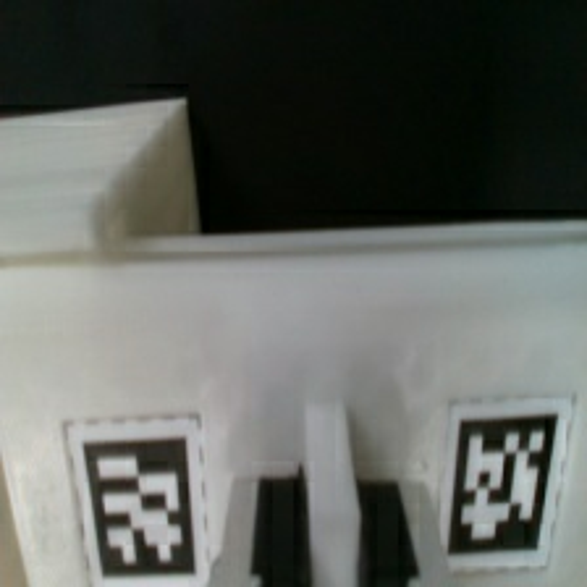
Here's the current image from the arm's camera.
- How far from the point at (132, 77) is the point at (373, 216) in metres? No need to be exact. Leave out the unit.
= 0.08
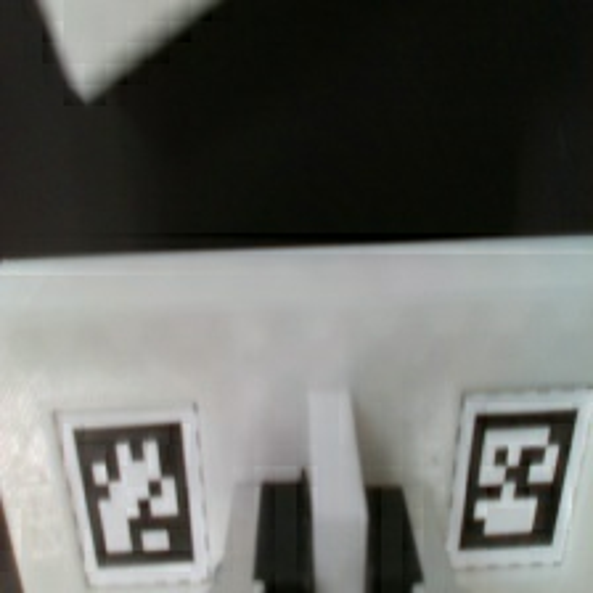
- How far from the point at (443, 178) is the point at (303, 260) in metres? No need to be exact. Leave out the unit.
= 0.04
